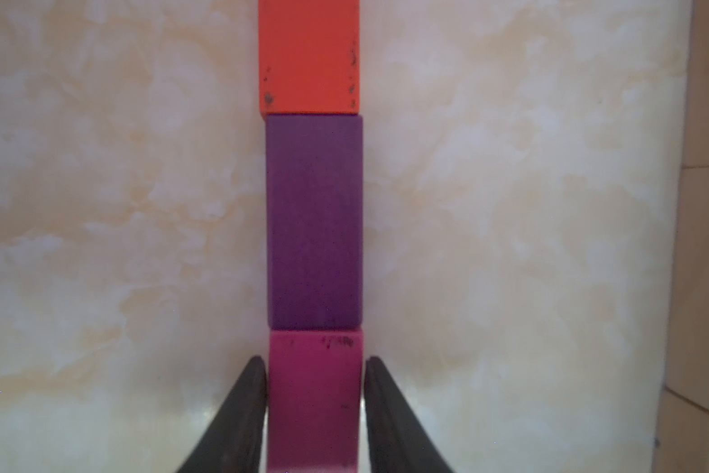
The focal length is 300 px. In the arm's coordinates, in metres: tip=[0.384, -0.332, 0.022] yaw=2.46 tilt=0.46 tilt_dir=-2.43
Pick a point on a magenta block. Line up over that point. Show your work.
Magenta block: at (313, 405)
Spot straight below the gripper: (315, 371)
Error right in the picture ≈ -0.001 m
Error up in the picture ≈ -0.005 m
Picture right, in the arm's axes = (cos(yaw), sin(yaw)) = (cos(2.46), sin(2.46)) = (-0.777, 0.630)
Picture up, in the arm's axes = (-sin(yaw), cos(yaw)) = (-0.630, -0.777)
Move = error right * picture right + error up * picture up = -0.001 * (-0.777, 0.630) + (-0.005) * (-0.630, -0.777) = (0.004, 0.003) m
Target = tip + move = (0.384, -0.332) + (0.004, 0.003) = (0.388, -0.329) m
Distance to move = sqrt(0.004^2 + 0.003^2) = 0.005 m
Lined up already (within 0.02 m)? 0.005 < 0.02, so yes
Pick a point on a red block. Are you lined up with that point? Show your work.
Red block: at (308, 20)
Spot straight below the gripper: (315, 371)
Error right in the picture ≈ -0.002 m
Error up in the picture ≈ 0.099 m
Picture right, in the arm's axes = (cos(yaw), sin(yaw)) = (cos(2.46), sin(2.46)) = (-0.777, 0.630)
Picture up, in the arm's axes = (-sin(yaw), cos(yaw)) = (-0.630, -0.777)
Move = error right * picture right + error up * picture up = -0.002 * (-0.777, 0.630) + 0.099 * (-0.630, -0.777) = (-0.061, -0.078) m
Target = tip + move = (0.384, -0.332) + (-0.061, -0.078) = (0.323, -0.410) m
Distance to move = sqrt((-0.061)^2 + (-0.078)^2) = 0.099 m
Lined up (within 0.02 m)? 0.099 >= 0.02, so no
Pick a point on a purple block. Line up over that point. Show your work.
Purple block: at (313, 222)
Spot straight below the gripper: (315, 371)
Error right in the picture ≈ 0.000 m
Error up in the picture ≈ 0.045 m
Picture right, in the arm's axes = (cos(yaw), sin(yaw)) = (cos(2.46), sin(2.46)) = (-0.777, 0.630)
Picture up, in the arm's axes = (-sin(yaw), cos(yaw)) = (-0.630, -0.777)
Move = error right * picture right + error up * picture up = 0.000 * (-0.777, 0.630) + 0.045 * (-0.630, -0.777) = (-0.028, -0.035) m
Target = tip + move = (0.384, -0.332) + (-0.028, -0.035) = (0.356, -0.367) m
Distance to move = sqrt((-0.028)^2 + (-0.035)^2) = 0.045 m
Lined up already (within 0.02 m)? 0.045 >= 0.02, so no
